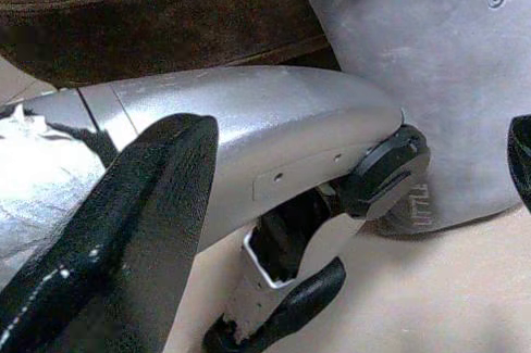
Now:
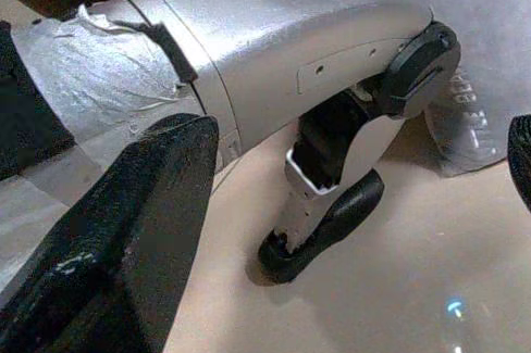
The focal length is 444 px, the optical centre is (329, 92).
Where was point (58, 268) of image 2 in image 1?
on the gripper
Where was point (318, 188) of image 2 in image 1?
[273, 280]
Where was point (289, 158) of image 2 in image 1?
[246, 243]
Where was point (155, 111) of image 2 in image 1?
hidden
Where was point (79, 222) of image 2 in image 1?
on the gripper
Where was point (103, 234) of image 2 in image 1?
on the gripper
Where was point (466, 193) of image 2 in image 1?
[430, 291]
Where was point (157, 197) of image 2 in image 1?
on the gripper
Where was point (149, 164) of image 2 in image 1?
on the gripper
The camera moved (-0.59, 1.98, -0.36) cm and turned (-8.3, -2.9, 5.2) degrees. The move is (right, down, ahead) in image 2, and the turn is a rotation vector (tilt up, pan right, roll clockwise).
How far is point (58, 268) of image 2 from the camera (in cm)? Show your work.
Match in image 1: it moves with the camera, so can't triangulate
Depth: about 5.7 cm
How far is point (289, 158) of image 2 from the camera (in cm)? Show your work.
Match in image 1: (246, 243)
Lens distortion: small
With the camera's turn undone = (246, 243) rotated by (8.3, 2.9, -5.2) degrees = (282, 179)
Shift in y = 179 - 158 = 21 px
Pixels from centre = 179 - 92 = 87 px
Depth = (focal length * move down - pixels from centre * move ahead) / shift = (444 * 1.98 - 87 * (-0.36)) / 21 = (879.12 - (-31.32)) / 21 = 910.44 / 21 = 43.4 cm
